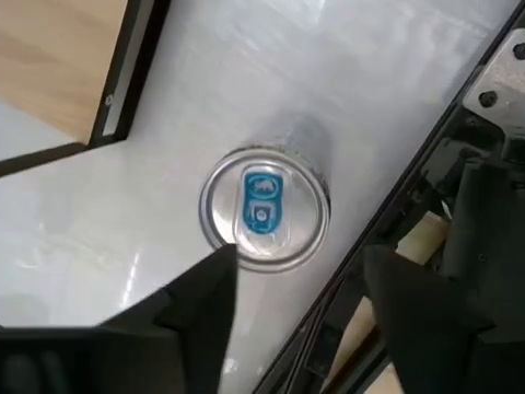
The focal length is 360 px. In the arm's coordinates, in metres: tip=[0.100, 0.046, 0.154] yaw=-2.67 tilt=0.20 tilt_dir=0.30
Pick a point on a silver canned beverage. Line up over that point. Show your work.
Silver canned beverage: pixel (265, 197)
Where the gripper would land: (313, 225)
Offset right in the picture ~ -0.018 m
Offset up in the picture ~ 0.010 m
Picture right, in the arm's axes = (cos(yaw), sin(yaw)) = (cos(-2.67), sin(-2.67)) = (-0.891, -0.454)
Picture up, in the arm's axes = (-sin(yaw), cos(yaw)) = (0.454, -0.891)
Move = offset right * picture right + offset up * picture up = -0.018 * (-0.891, -0.454) + 0.010 * (0.454, -0.891) = (0.021, -0.001) m
Goal = tip + move = (0.100, 0.046) + (0.021, -0.001) = (0.121, 0.045) m
Distance to move = sqrt(0.021**2 + (-0.001)**2) = 0.021 m
Lined up to begin with (within 0.02 m)? 0.021 >= 0.02, so no
